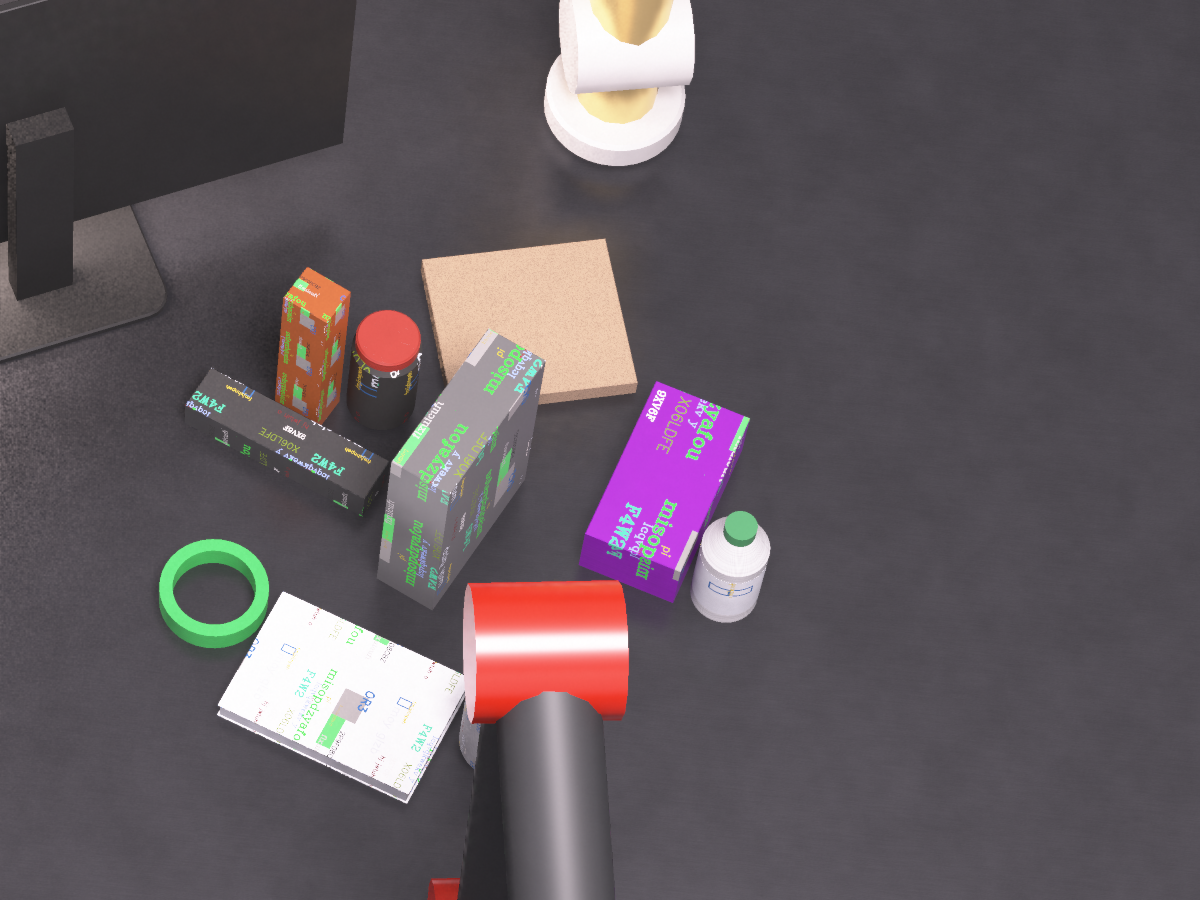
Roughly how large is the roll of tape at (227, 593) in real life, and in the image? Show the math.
Actual size ≈ 9.9 cm
Edges: (159, 593), (268, 593)
Size in pixels = 268 − 159 = 109 px
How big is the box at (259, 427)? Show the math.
Actual size ≈ 19.7 cm
Edges: (194, 393), (379, 490)
Size in pixels = √((379 − 194)² + (490 − 393)²) = 209 px
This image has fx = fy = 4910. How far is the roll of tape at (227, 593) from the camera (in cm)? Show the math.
Depth = focal length × actual size / size in pixels = 4910 × 9.9 / 109 = 446.0 cm
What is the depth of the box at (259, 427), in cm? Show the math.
Depth = focal length × actual size / size in pixels = 4910 × 19.7 / 209 = 462.8 cm
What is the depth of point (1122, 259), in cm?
476.6
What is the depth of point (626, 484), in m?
4.518
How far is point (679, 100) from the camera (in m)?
4.764
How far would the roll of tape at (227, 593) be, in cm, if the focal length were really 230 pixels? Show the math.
Depth = focal length × actual size / size in pixels = 230 × 9.9 / 109 = 20.9 cm
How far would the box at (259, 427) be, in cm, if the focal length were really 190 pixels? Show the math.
Depth = focal length × actual size / size in pixels = 190 × 19.7 / 209 = 17.9 cm
